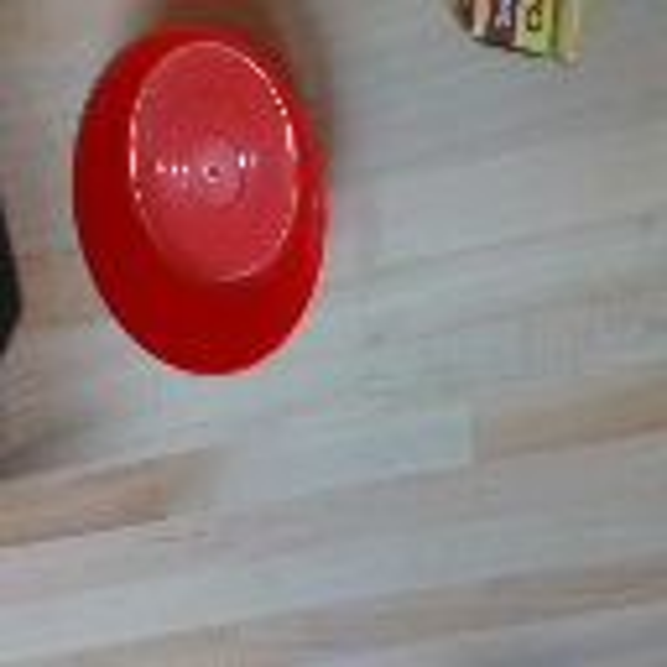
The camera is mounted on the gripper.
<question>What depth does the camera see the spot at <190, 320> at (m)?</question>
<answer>0.362</answer>
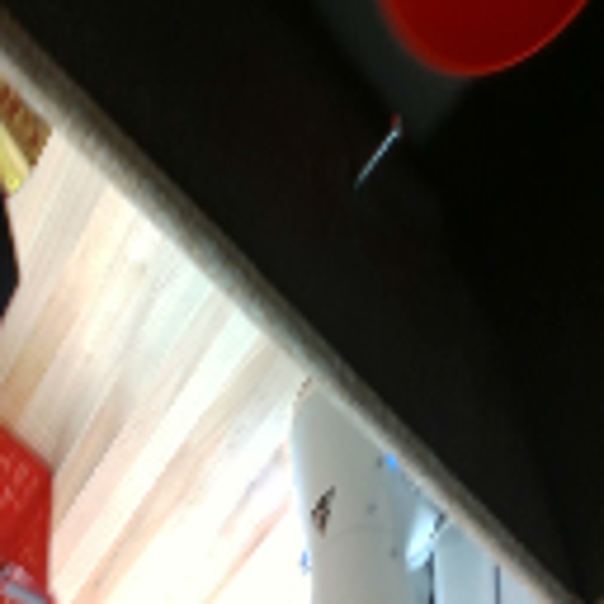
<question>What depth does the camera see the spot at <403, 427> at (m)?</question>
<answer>0.181</answer>
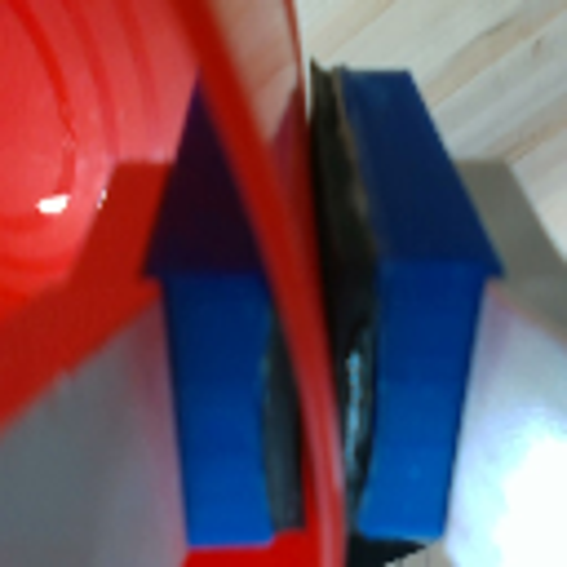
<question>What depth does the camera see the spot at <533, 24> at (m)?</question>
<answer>0.559</answer>
